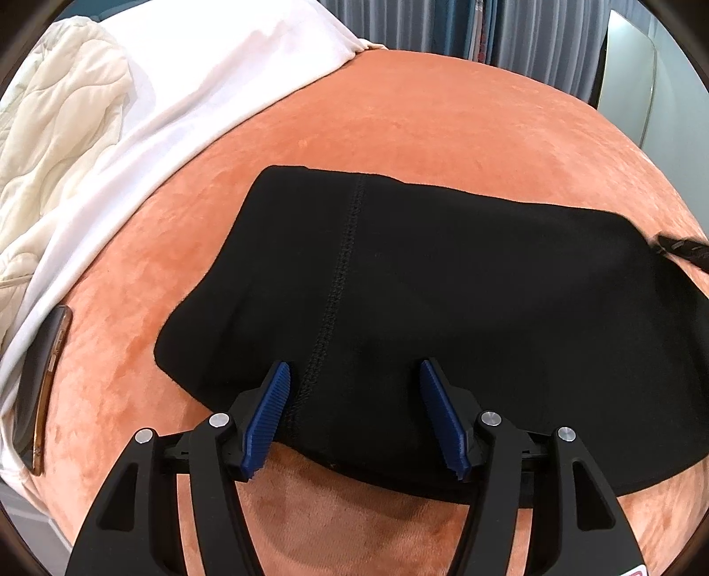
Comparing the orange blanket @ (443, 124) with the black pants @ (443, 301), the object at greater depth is the orange blanket.
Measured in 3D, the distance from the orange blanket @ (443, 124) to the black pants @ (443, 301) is 11.2 inches.
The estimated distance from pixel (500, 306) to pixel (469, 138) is 9.8 inches.
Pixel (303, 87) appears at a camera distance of 16.8 inches.
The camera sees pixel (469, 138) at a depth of 10.6 inches.
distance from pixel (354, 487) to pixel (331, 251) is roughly 4.5 inches
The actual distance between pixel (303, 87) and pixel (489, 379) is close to 23.0 inches.
